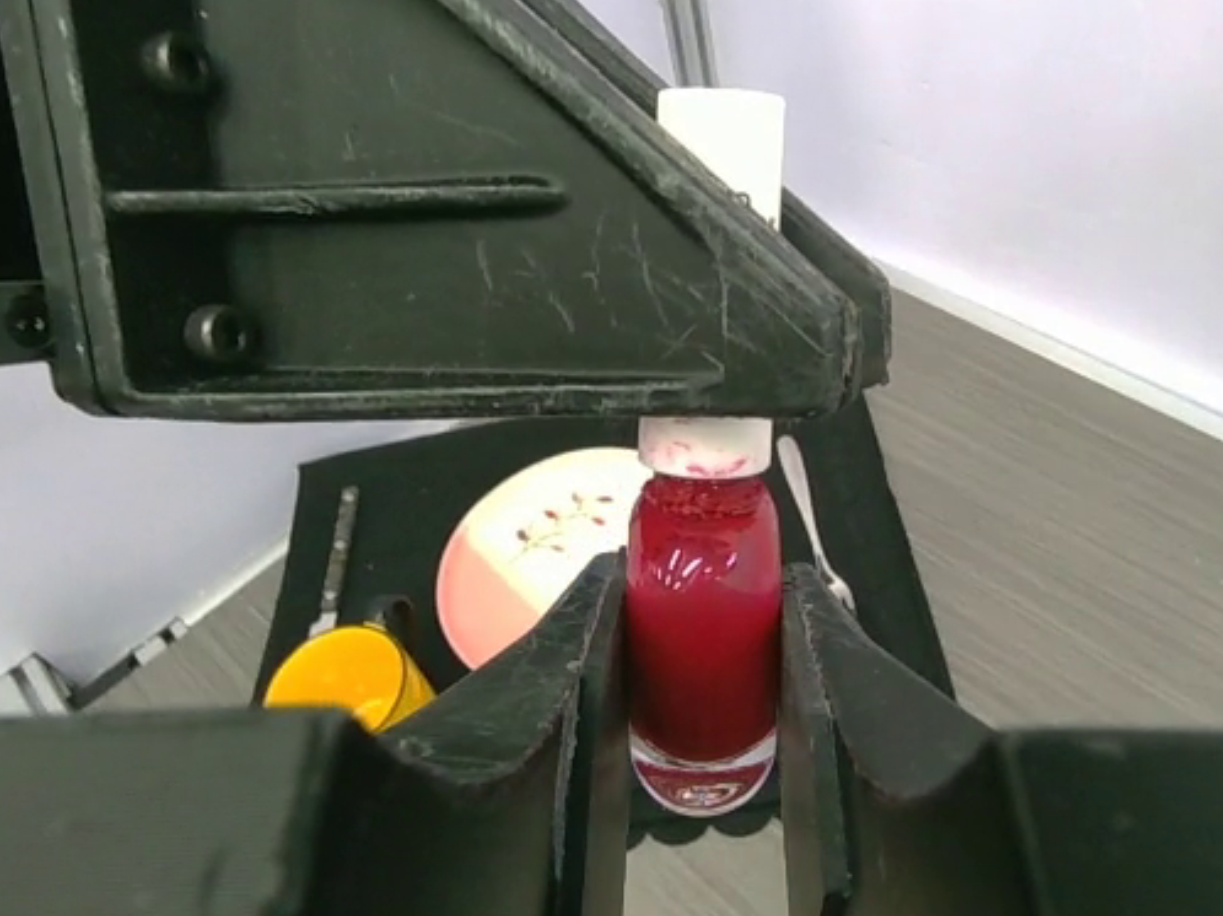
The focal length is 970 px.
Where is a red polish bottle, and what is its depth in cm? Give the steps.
Location: (706, 570)
Edge pixels: (627, 617), (779, 617)
Size in pixels = 779 − 627 = 152 px
Real size ≈ 1.9 cm
Distance from the camera = focal length × real size / size in pixels = 970 × 1.9 / 152 = 12.1 cm
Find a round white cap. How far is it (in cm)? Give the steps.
Location: (693, 448)
Edge pixels: (639, 448), (772, 448)
Size in pixels = 772 − 639 = 133 px
Real size ≈ 1.7 cm
Distance from the camera = focal length × real size / size in pixels = 970 × 1.7 / 133 = 12.4 cm
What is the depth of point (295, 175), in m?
0.112
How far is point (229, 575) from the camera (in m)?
0.805
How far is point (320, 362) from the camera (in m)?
0.118
